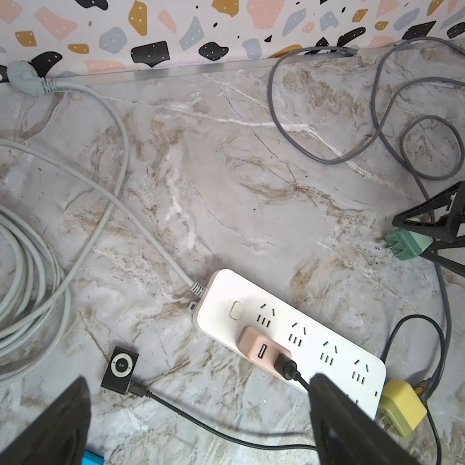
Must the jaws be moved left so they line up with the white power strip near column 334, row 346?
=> no
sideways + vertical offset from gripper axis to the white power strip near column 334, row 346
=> 15.9 centimetres right, 15.2 centimetres down
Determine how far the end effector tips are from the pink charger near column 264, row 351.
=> 17.0 centimetres
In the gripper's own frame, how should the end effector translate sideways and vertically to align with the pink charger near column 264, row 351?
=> 6.2 centimetres right, 11.0 centimetres down
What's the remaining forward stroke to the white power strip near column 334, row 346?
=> 15.9 centimetres
